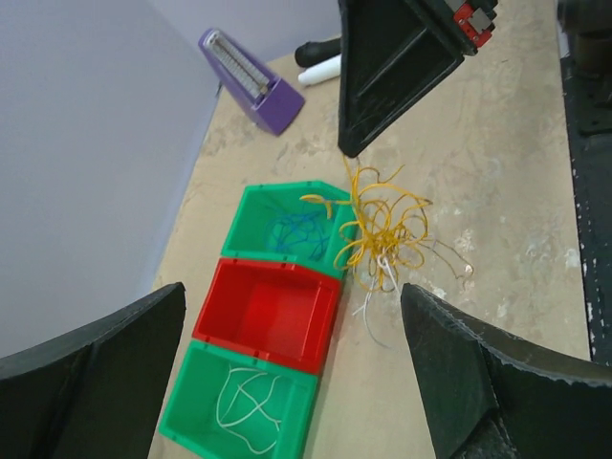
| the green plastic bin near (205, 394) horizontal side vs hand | Left. |
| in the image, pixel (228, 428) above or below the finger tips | Below. |
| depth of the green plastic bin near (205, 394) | 511 millimetres. |
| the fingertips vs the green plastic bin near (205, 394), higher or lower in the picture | Higher. |
